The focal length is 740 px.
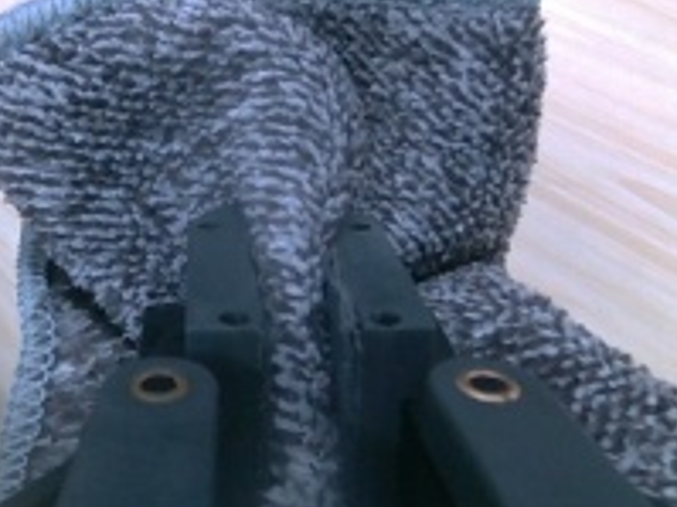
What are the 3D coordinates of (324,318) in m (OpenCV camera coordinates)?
(-0.002, 0.008, 0.092)

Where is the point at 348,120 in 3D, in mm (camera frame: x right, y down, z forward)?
(1, -18, 102)

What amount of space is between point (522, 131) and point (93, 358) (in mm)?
74

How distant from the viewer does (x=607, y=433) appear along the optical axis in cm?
8.9

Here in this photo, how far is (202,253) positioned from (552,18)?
0.777ft

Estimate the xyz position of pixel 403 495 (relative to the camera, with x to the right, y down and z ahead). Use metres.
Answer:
(0.006, 0.024, 0.078)

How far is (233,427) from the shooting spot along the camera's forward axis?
0.08 meters

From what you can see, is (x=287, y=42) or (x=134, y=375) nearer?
(x=134, y=375)

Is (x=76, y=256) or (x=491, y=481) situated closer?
(x=491, y=481)

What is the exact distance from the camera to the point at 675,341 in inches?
8.80

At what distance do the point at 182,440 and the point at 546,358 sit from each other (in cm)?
5.3

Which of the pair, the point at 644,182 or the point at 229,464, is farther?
the point at 644,182

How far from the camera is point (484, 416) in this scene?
67 millimetres

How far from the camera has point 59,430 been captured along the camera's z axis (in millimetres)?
89

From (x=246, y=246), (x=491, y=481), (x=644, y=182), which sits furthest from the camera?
(x=644, y=182)

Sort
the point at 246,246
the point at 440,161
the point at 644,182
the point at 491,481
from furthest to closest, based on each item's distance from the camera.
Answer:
the point at 644,182 > the point at 440,161 > the point at 246,246 > the point at 491,481

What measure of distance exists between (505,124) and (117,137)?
0.192 feet

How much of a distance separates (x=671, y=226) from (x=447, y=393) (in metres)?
0.20

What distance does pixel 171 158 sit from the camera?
99mm

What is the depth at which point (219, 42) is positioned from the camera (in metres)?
0.10

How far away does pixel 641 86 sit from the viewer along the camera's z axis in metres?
0.27

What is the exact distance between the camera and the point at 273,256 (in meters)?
0.09
